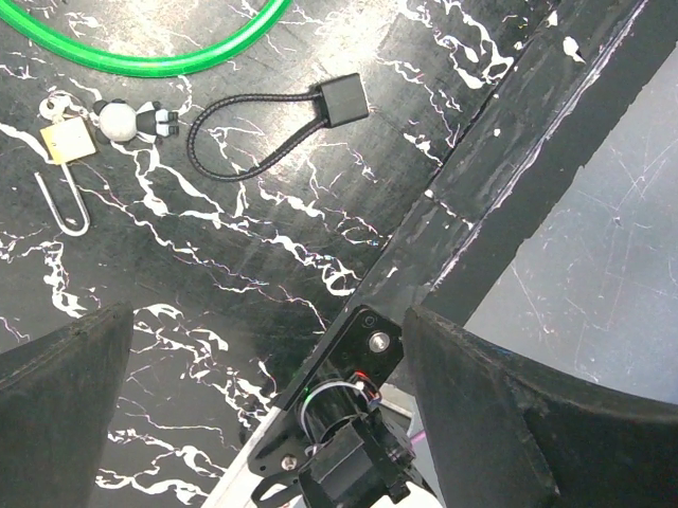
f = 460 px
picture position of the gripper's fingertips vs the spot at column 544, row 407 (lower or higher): higher
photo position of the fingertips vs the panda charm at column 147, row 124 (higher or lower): lower
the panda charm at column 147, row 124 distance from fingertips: 0.223 m
